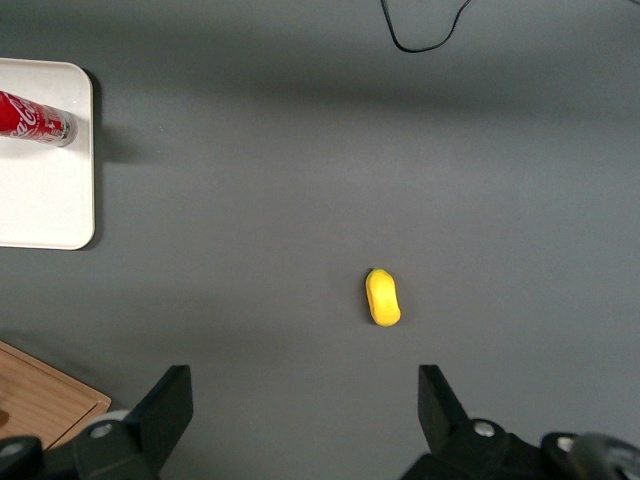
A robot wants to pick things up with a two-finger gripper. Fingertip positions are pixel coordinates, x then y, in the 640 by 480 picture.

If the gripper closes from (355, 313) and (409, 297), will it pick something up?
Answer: Yes

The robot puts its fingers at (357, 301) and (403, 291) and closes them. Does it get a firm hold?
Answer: Yes

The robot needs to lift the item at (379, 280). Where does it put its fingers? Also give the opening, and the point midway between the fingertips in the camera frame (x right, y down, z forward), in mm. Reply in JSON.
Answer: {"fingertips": [[361, 301], [400, 292]], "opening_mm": 59, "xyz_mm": [84, 84, 578]}

